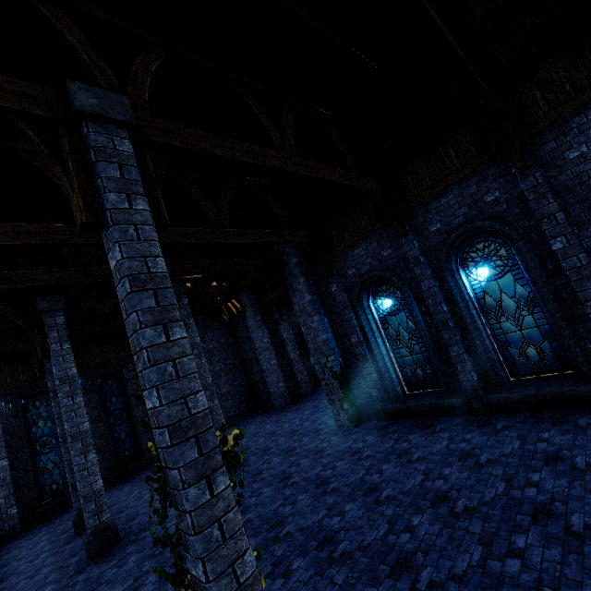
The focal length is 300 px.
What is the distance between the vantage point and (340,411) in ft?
35.2

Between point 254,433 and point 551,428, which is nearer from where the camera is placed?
point 551,428

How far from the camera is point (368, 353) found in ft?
33.2

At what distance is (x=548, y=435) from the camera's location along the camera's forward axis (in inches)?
234

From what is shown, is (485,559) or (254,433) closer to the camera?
(485,559)

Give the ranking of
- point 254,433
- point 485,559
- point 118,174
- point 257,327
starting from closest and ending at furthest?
1. point 118,174
2. point 485,559
3. point 254,433
4. point 257,327

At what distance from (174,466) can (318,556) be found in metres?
3.77

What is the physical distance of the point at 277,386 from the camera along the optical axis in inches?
731

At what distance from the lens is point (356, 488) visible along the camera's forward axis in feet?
21.5

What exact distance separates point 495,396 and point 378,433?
351 cm

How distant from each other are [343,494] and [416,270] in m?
6.01

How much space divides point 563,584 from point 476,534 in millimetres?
1128

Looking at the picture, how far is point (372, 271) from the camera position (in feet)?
31.5

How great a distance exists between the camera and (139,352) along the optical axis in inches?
119

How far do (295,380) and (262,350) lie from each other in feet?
10.6

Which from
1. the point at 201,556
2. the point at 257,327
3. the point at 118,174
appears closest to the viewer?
the point at 201,556

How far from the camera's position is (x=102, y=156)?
11.0 feet

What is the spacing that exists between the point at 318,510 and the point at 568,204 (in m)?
8.30

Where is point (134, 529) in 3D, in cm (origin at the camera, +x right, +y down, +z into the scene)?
(-468, 680, 858)

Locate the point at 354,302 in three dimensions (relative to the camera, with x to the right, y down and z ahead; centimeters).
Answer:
(204, 24, 1027)

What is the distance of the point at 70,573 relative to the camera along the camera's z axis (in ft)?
24.1

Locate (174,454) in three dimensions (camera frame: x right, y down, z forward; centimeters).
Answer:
(-114, 151, 281)

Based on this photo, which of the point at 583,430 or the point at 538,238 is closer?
the point at 583,430
